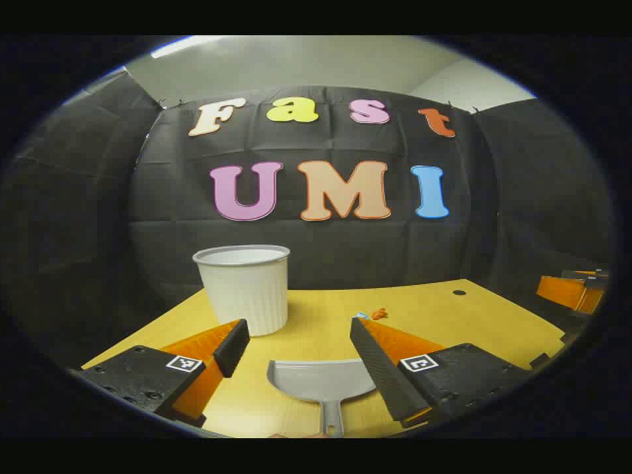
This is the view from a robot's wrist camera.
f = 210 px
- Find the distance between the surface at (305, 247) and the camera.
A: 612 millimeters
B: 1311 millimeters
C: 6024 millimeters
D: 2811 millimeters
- A
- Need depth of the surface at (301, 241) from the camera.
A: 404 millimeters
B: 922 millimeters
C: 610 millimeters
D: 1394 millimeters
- C
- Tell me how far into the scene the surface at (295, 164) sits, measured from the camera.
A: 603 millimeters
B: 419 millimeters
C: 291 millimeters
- A
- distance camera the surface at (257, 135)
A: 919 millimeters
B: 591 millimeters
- B
